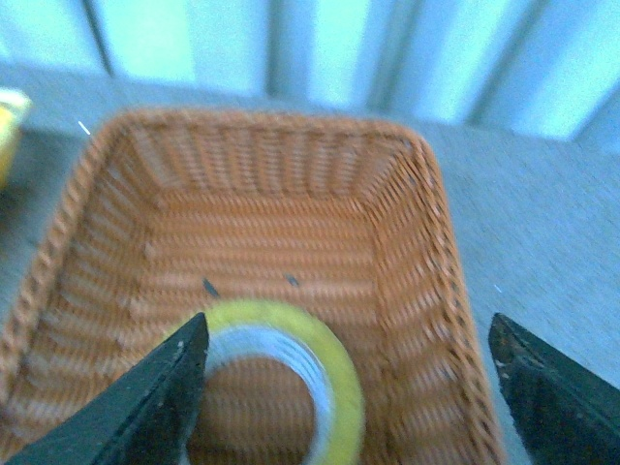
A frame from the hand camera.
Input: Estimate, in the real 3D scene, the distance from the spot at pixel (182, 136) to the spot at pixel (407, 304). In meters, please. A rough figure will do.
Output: 0.20 meters.
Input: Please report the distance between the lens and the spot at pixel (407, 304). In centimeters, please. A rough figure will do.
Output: 24 centimeters.
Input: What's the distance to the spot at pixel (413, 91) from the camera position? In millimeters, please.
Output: 422 millimeters.
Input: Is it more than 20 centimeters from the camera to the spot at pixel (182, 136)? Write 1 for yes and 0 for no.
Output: 1
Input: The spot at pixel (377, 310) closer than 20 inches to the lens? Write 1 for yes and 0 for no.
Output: 1
